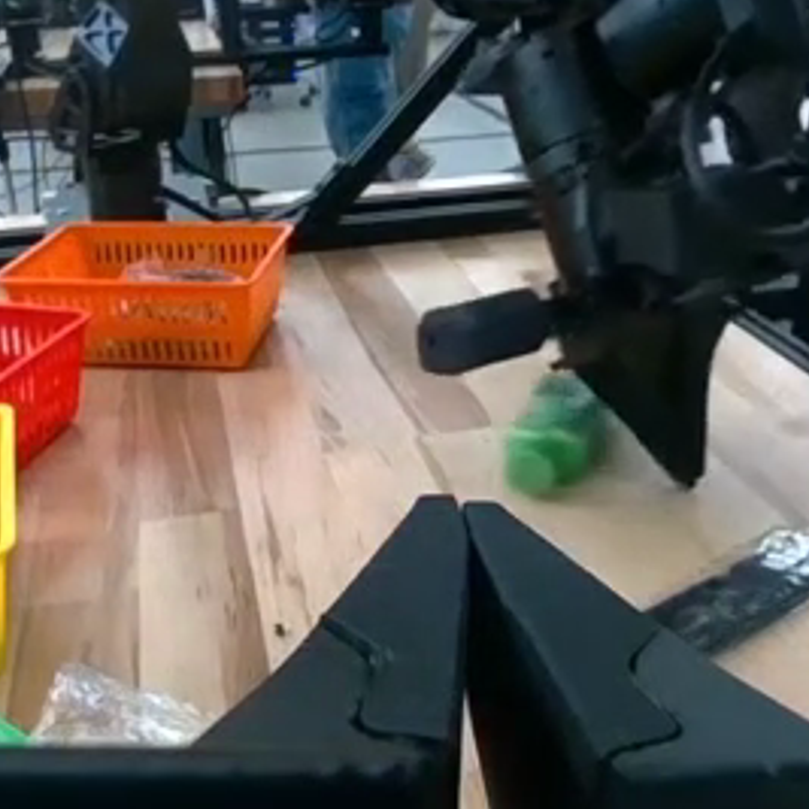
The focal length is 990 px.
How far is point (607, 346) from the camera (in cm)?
43.0
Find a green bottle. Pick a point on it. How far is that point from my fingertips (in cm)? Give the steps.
Where the fingertips would meet: at (468, 568), depth ≈ 11.0 cm
Green bottle: at (555, 440), depth ≈ 50.1 cm
Forward = object depth - fingertip depth = 50.1 - 11.0 = 39.1 cm
Right of the fingertips ≈ 8.1 cm
Down from the fingertips ≈ 0.4 cm
Total distance = sqrt(forward^2 + right^2 + down^2) = sqrt(39.1^2 + 8.1^2 + 0.4^2) = 39.9 cm
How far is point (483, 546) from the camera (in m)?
0.092
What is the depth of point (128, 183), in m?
0.727
